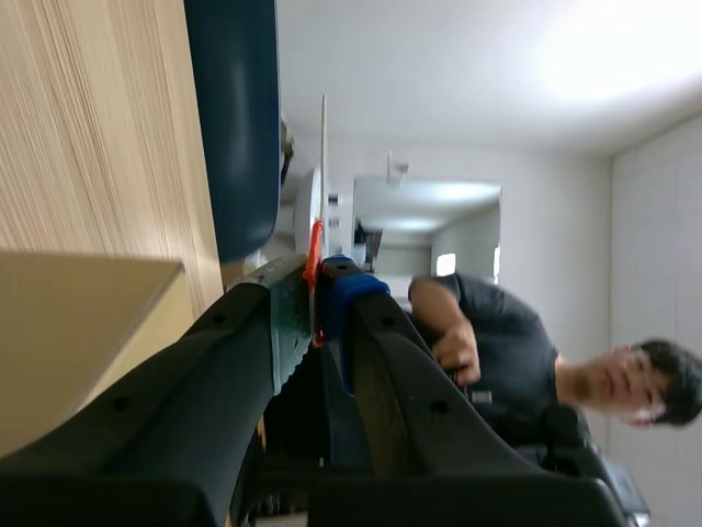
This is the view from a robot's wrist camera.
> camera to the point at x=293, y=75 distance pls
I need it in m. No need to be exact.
1.99 m.
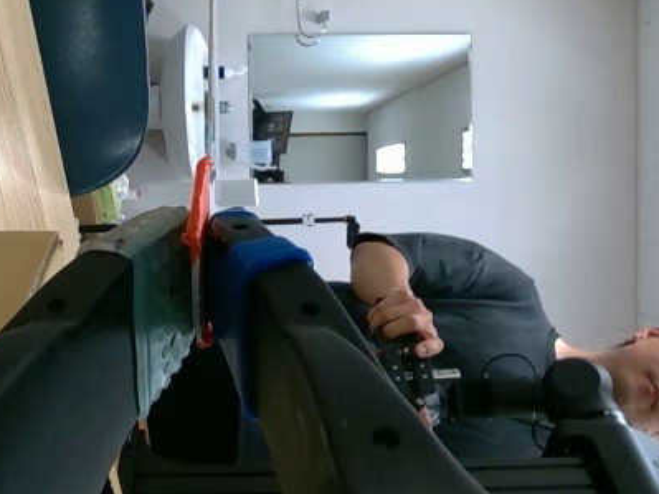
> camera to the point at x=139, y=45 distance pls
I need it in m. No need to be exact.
0.58 m.
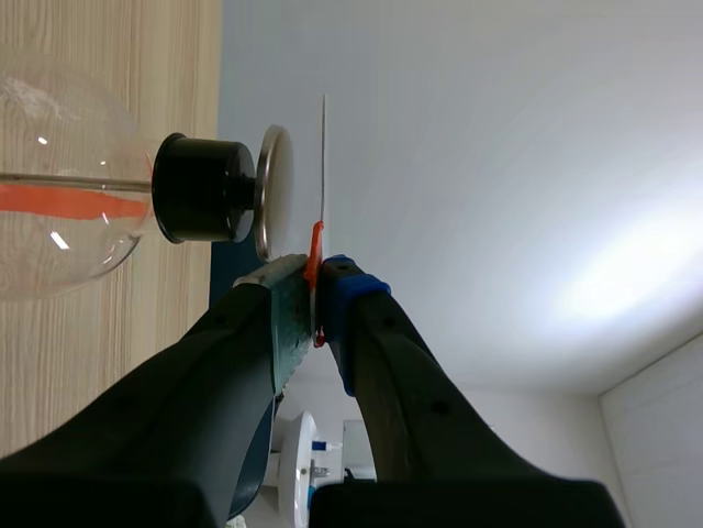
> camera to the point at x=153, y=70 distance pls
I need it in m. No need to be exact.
0.37 m.
